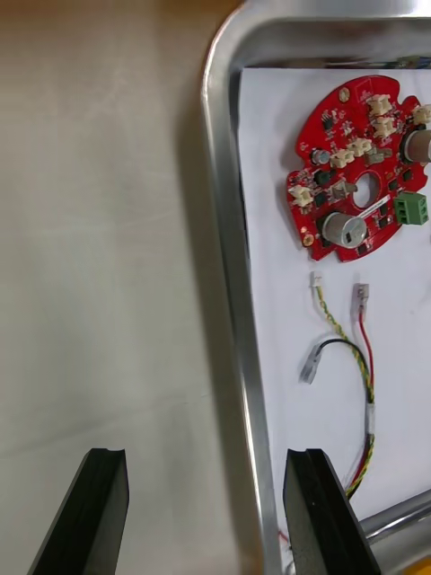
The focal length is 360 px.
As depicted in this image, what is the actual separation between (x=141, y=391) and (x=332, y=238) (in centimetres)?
12.8

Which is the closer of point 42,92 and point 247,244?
point 42,92

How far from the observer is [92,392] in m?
0.173

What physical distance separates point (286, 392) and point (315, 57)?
181 millimetres

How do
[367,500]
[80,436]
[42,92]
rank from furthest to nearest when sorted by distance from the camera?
[367,500], [80,436], [42,92]

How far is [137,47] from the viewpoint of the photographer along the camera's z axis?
0.484 feet

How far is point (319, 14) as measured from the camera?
155mm

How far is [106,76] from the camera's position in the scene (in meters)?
0.146

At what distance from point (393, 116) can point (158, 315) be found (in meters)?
0.167

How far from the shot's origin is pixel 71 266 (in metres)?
0.157

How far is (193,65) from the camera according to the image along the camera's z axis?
0.156 metres

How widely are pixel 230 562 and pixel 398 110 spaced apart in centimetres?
29.6

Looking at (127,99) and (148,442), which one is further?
(148,442)

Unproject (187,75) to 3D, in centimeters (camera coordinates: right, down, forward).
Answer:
(-0.9, -9.4, 15.6)

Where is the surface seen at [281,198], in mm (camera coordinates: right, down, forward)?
(38, -46, 185)

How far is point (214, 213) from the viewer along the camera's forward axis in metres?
0.172

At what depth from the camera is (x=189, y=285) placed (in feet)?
0.585

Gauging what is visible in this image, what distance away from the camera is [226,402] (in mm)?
202

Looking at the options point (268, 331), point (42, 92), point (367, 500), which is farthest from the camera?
point (367, 500)

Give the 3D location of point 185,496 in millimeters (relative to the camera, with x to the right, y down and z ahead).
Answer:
(-13, 123, 207)

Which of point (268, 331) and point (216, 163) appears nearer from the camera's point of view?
point (216, 163)

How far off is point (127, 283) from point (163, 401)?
6.7 centimetres

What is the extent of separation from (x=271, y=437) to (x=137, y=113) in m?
0.193
